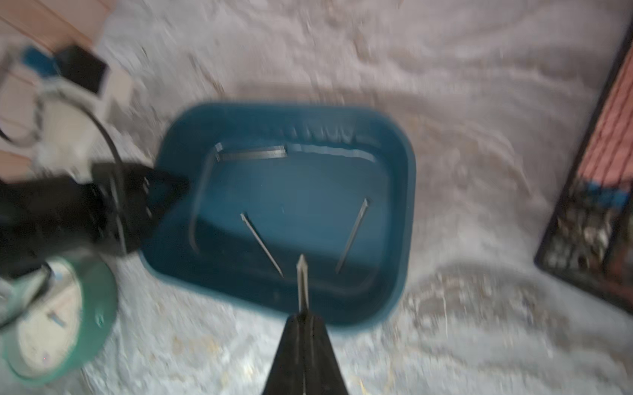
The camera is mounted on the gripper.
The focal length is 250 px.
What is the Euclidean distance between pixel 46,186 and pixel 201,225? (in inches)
6.0 inches
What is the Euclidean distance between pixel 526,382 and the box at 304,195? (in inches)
9.1 inches
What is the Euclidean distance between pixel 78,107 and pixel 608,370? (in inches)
16.9 inches
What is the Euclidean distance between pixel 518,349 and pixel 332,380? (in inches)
8.7 inches
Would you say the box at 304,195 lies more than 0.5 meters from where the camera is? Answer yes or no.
No
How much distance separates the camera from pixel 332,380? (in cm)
6.5 centimeters
